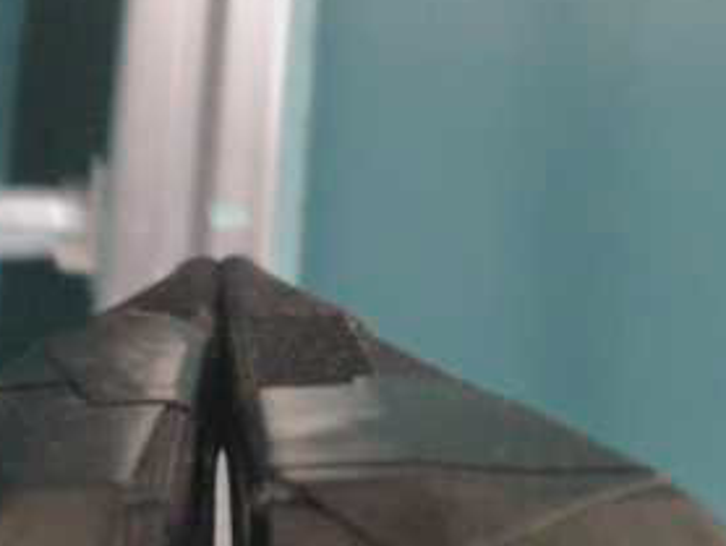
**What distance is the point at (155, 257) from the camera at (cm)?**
28.7 cm.

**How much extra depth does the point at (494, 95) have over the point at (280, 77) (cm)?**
6.4 cm.

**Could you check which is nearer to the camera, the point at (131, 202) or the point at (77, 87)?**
The point at (131, 202).

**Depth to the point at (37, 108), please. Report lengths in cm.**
34.7 cm.

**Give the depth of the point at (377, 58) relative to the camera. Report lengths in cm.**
36.3 cm.

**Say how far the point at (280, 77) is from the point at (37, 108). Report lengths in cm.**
7.1 cm.

